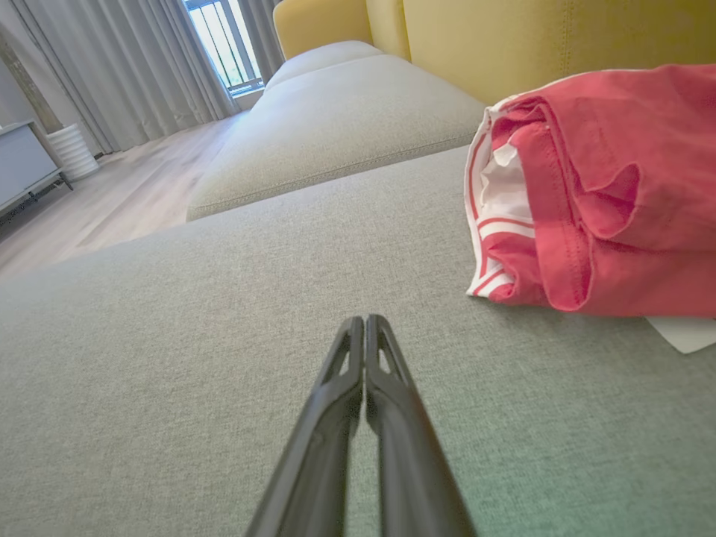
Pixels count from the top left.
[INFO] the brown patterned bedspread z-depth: Not found
[INFO] deeper object, pixel x=168, y=159 vs pixel x=123, y=288: Pixel x=168, y=159
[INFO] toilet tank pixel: No toilet tank in this image
[INFO] the white label camera distance: 154 millimetres
[INFO] depth separation pixel x=494, y=338 to pixel x=127, y=210: 1709 millimetres
